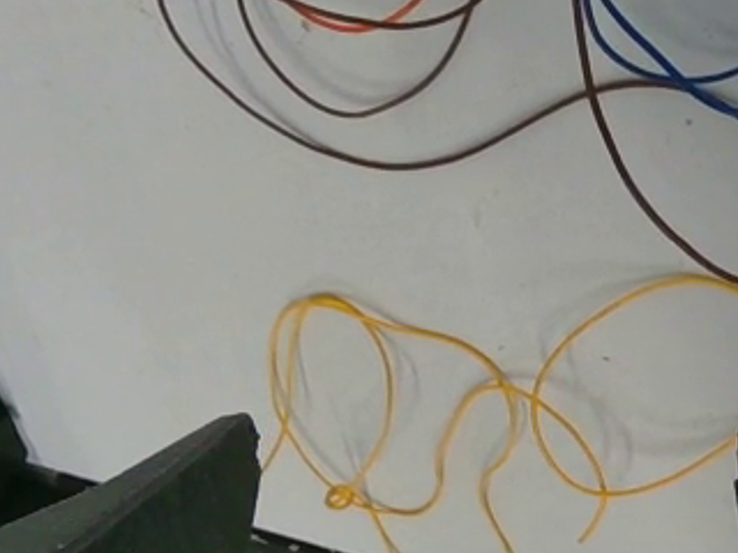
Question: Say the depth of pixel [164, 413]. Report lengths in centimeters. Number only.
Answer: 45.4

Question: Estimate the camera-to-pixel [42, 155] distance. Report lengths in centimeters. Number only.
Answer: 40.5

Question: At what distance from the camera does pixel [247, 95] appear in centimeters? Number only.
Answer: 32.4

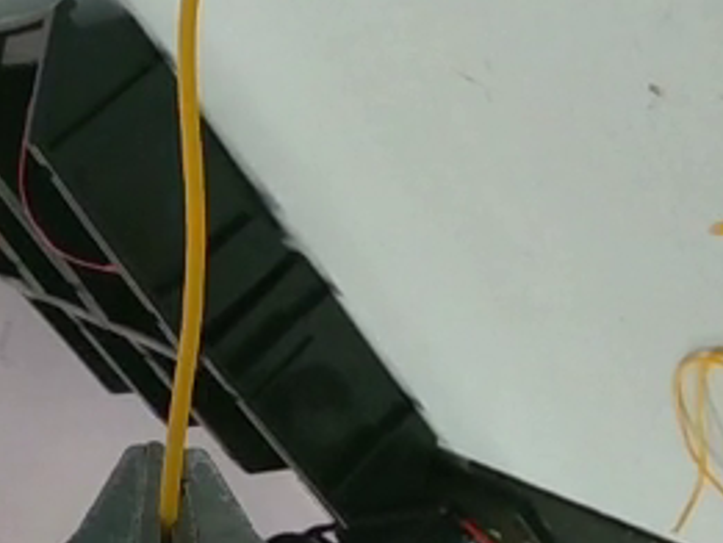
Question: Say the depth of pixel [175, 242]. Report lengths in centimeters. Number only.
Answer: 51.9

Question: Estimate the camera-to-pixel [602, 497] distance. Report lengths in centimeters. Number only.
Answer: 52.3

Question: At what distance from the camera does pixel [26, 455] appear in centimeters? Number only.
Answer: 85.9

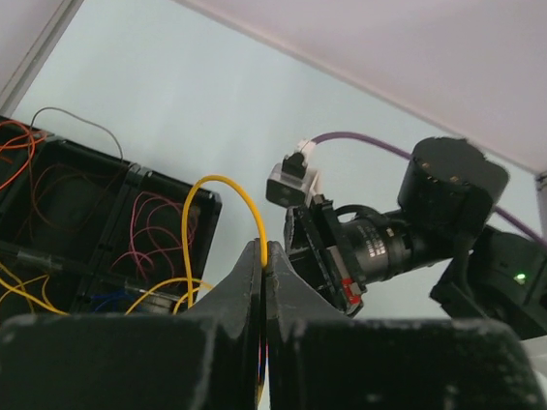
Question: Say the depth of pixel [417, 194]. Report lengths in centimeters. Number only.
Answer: 28.7

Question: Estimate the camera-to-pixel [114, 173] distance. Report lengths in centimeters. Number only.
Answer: 52.9

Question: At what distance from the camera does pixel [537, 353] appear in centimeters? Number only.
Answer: 28.3

